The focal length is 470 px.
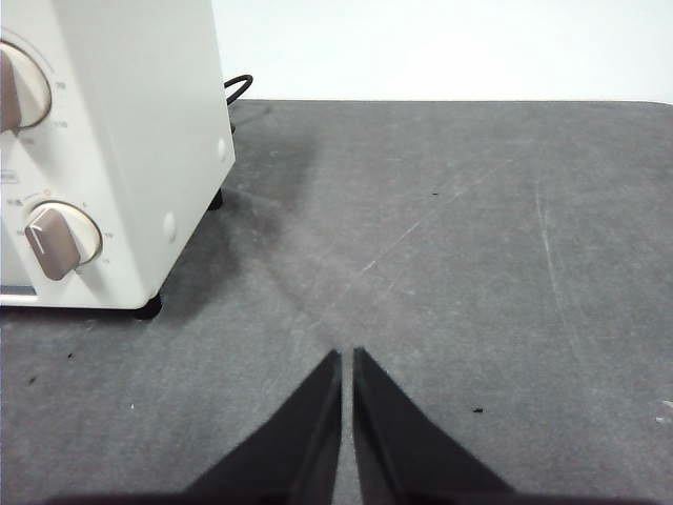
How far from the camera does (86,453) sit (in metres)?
0.225

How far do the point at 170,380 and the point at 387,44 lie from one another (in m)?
0.523

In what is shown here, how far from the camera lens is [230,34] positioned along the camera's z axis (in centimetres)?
63.2

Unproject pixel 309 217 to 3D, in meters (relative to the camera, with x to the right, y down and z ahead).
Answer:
(-0.030, -0.029, 0.405)

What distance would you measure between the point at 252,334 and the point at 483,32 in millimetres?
515

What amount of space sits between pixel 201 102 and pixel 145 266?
13.5 centimetres

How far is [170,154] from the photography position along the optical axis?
28.8cm

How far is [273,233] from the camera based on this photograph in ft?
1.260

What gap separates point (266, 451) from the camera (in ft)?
0.247

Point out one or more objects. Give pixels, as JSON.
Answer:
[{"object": "black cable", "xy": [247, 80]}]

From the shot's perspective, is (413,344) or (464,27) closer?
(413,344)

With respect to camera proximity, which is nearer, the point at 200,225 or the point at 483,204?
the point at 200,225

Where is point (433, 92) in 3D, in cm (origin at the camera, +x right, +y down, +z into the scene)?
(12.3, -22.0, 65.7)

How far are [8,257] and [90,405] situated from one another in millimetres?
92

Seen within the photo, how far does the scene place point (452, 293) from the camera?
0.320 m

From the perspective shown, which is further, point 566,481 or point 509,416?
point 509,416

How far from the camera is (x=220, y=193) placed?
429mm

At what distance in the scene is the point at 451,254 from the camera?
14.10 inches
